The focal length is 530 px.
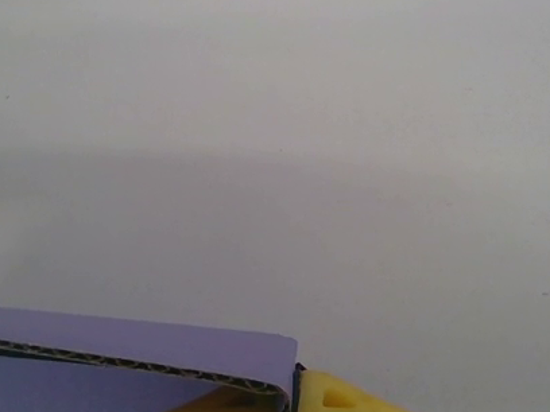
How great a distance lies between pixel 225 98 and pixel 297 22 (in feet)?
0.206

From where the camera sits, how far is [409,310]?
0.214 m

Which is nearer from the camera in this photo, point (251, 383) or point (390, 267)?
point (251, 383)

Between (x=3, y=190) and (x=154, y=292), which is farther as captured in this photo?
(x=3, y=190)

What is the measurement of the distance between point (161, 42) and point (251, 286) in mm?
150

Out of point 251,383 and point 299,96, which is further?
point 299,96

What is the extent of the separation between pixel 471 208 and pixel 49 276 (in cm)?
18.9

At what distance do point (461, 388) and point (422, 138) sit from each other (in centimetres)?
11.5

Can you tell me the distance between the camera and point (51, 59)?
0.291 meters

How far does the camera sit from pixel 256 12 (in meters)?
0.295

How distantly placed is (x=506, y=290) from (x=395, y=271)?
46 mm

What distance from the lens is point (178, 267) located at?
0.755 feet

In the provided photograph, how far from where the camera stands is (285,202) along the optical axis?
9.46 inches

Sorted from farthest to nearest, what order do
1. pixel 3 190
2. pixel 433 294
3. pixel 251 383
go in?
pixel 3 190 → pixel 433 294 → pixel 251 383

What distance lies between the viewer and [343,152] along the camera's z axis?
25.0 centimetres

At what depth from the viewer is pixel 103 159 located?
0.259 metres

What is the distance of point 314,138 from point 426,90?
0.062m

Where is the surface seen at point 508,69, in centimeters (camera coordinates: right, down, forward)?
(11.9, -7.0, 26.4)

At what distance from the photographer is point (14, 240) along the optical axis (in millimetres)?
242

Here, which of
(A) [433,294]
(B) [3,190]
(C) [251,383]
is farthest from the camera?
(B) [3,190]

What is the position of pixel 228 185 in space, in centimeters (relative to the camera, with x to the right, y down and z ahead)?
(-2.1, -1.0, 24.7)

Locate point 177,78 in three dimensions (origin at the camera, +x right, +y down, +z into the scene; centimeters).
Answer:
(-5.1, -6.7, 27.8)

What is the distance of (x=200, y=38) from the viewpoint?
0.290 m
